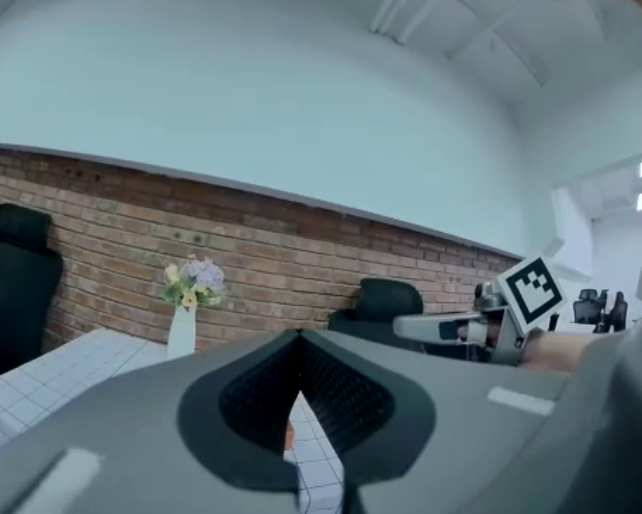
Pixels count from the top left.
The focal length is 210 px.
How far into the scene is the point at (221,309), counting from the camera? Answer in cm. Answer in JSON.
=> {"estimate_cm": 78}
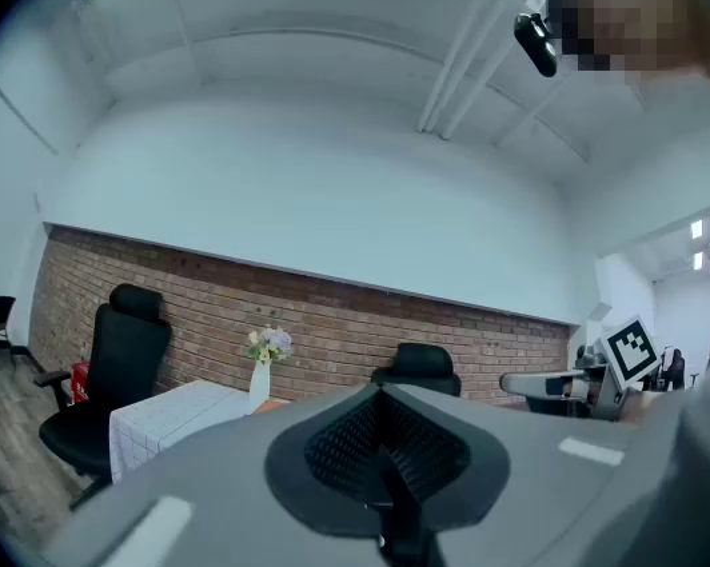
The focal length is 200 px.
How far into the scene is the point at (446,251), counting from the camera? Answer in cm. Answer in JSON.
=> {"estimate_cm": 112}
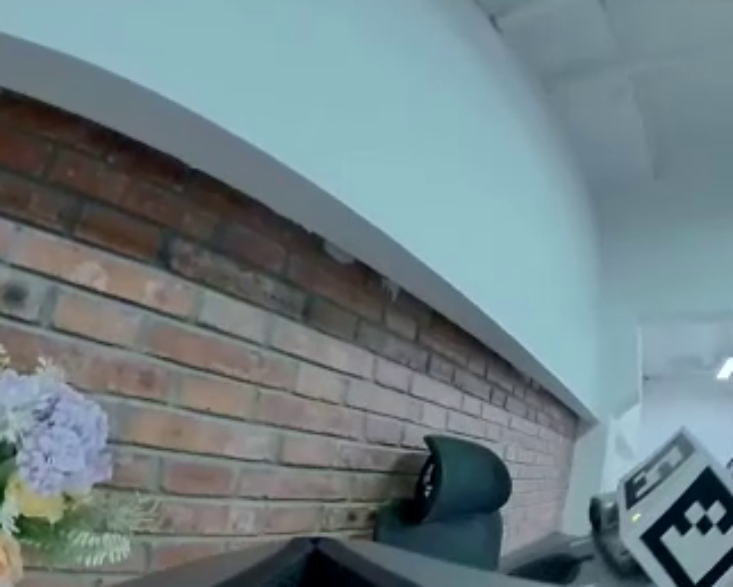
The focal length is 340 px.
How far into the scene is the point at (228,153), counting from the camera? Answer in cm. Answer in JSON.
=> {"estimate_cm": 39}
